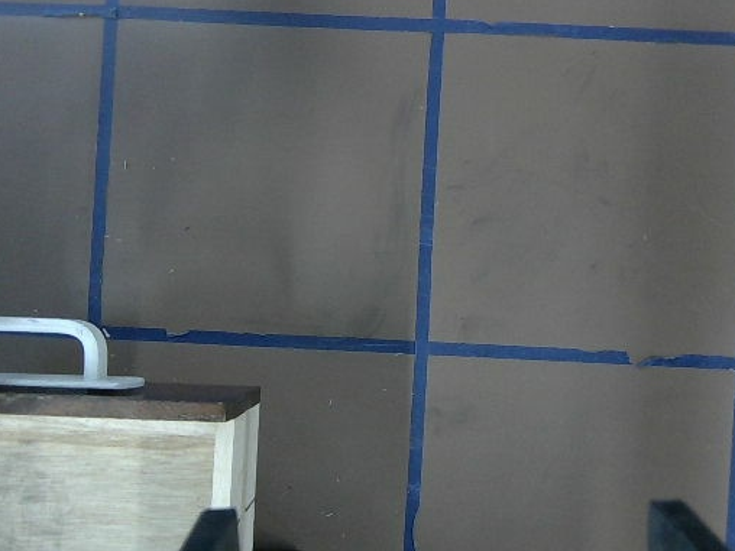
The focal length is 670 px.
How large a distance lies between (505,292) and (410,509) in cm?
17.6

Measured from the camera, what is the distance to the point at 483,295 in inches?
19.52

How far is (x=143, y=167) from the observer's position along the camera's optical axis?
1.660 ft

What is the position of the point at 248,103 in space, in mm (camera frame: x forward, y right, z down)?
(502, -88, -128)

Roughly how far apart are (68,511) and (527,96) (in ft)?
1.333

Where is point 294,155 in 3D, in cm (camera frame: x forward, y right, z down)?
(50.1, -5.4, -8.9)

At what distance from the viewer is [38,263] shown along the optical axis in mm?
509

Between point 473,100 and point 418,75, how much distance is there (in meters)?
0.045

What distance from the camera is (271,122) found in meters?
0.502

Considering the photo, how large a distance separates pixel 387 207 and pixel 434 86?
97mm

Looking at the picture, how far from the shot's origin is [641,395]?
1.611 ft

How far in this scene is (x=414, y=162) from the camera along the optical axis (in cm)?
49.8

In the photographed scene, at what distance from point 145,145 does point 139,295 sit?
0.112 m

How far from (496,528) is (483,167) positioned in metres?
0.269

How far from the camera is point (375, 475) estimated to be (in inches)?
19.66

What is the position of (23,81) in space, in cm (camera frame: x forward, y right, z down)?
(50.9, -25.6, -14.5)

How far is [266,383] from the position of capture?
1.650 feet

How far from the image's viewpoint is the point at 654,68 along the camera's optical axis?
0.490 meters
